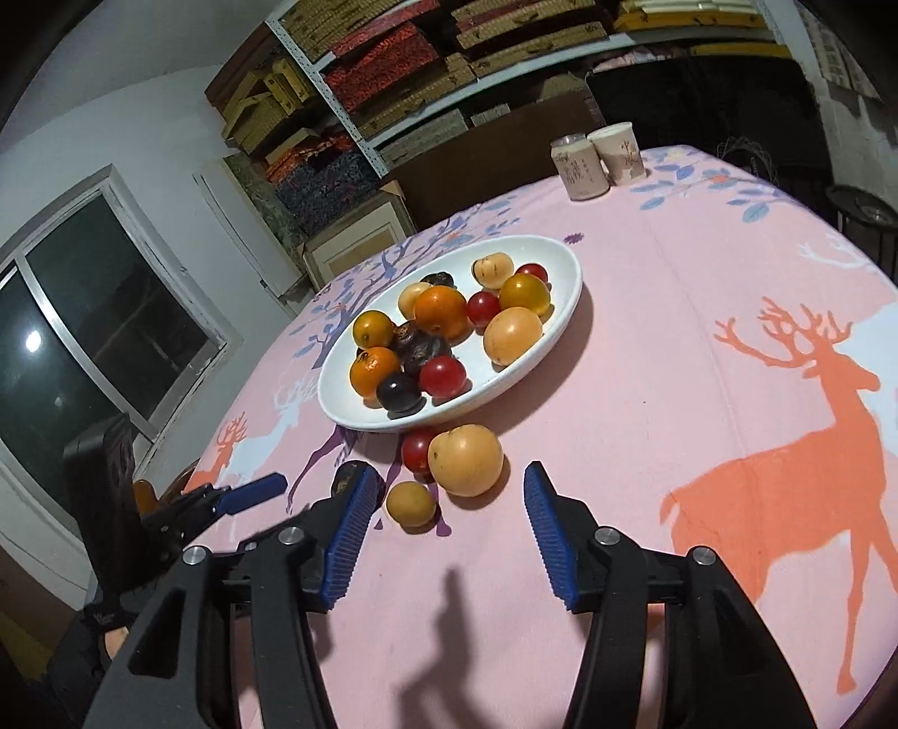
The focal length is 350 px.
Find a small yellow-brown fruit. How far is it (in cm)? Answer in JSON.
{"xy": [409, 502], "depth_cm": 18.2}
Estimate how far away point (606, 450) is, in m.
0.166
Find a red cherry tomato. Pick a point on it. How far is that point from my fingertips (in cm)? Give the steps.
Where the fingertips would meet: at (454, 477), depth ≈ 12.9 cm
Red cherry tomato: at (444, 375), depth ≈ 22.9 cm
Forward = object depth − fingertip depth = 22.9 − 12.9 = 10.0 cm
Right of the fingertips ≈ -0.6 cm
Down from the fingertips ≈ -4.1 cm
Distance = √(forward² + right² + down²) = √(10.0² + (-0.6)² + (-4.1)²) = 10.8 cm
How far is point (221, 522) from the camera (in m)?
0.297
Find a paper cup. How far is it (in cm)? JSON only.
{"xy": [615, 145], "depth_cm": 34.4}
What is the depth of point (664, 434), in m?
0.152
